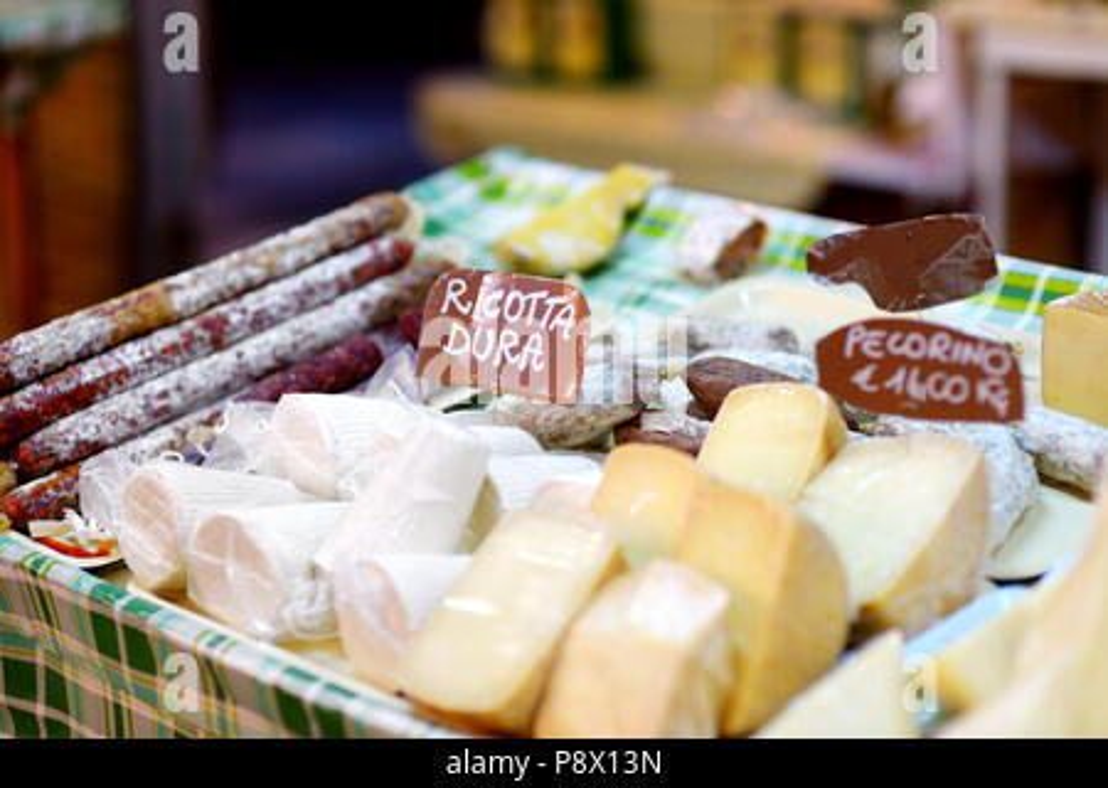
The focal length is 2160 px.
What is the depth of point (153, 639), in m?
1.366
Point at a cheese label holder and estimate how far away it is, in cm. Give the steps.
Position in the image: (922, 373)
Edge pixels: (816, 353), (1023, 387)
Span in pixels = √((1023 - 816)² + (387 - 353)²) = 210 px
Physical span ≈ 13.1 cm
Depth = focal length × physical span / span in pixels = 2160 × 13.1 / 210 = 134.7 cm
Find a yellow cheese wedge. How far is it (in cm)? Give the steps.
Position in the image: (769, 597)
Edge pixels: (742, 491), (794, 693)
Span in pixels = √((794 - 742)² + (693 - 491)²) = 209 px
Physical span ≈ 11.7 cm
Depth = focal length × physical span / span in pixels = 2160 × 11.7 / 209 = 120.9 cm
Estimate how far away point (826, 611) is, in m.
1.229
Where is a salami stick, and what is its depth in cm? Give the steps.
Position in the image: (222, 373)
Edge pixels: (16, 461), (444, 269)
Span in pixels = √((444 - 16)² + (461 - 269)²) = 469 px
Physical span ≈ 35.6 cm
Depth = focal length × physical span / span in pixels = 2160 × 35.6 / 469 = 164.0 cm
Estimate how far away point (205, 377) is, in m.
1.632
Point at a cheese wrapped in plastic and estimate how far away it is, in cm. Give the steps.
Position in the image: (508, 619)
Edge pixels: (439, 710), (582, 518)
Span in pixels = √((582 - 439)² + (710 - 518)²) = 239 px
Physical span ≈ 13.6 cm
Depth = focal length × physical span / span in pixels = 2160 × 13.6 / 239 = 122.9 cm
